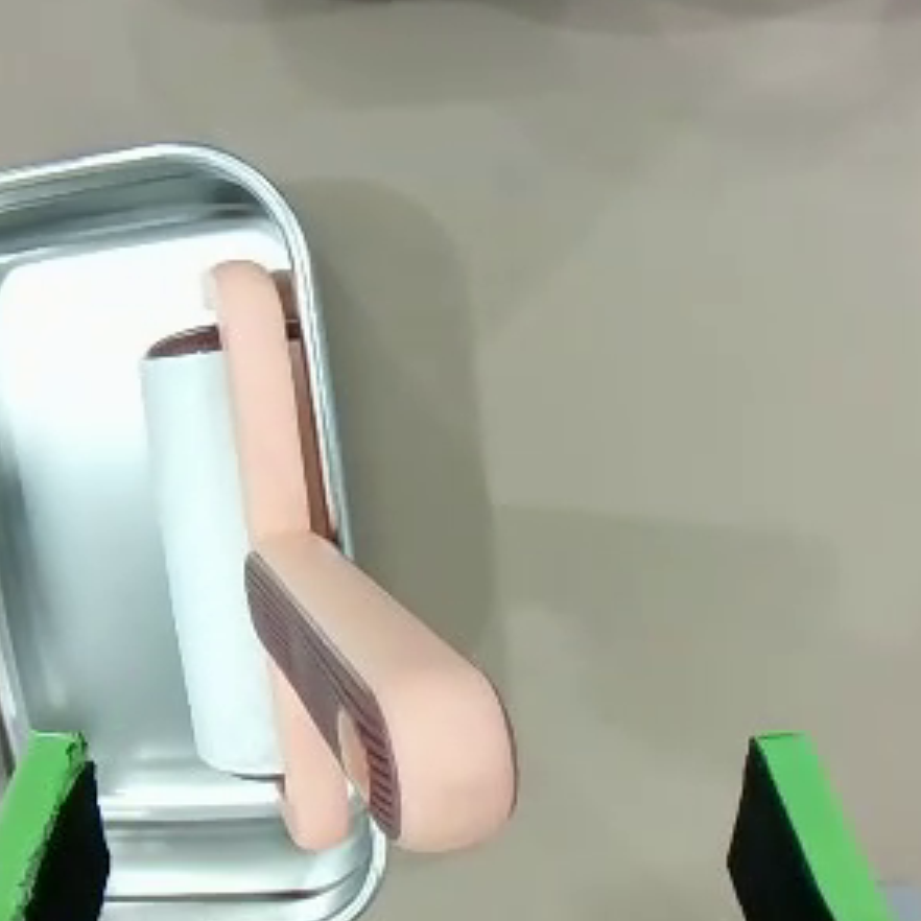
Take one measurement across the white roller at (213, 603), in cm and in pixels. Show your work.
Physical size ~ 9.8 cm
Edge pixels: (178, 357), (239, 775)
Size in pixels = sqrt((239 - 178)**2 + (775 - 357)**2) = 422 px
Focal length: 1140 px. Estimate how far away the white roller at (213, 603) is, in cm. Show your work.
Distance = focal length * physical size / size in pixels = 1140 * 9.8 / 422 = 26.5 cm
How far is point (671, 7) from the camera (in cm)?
26.4
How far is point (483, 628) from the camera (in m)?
0.295
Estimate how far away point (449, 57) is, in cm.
27.1
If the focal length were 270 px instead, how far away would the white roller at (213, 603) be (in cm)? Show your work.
Distance = focal length * physical size / size in pixels = 270 * 9.8 / 422 = 6.3 cm
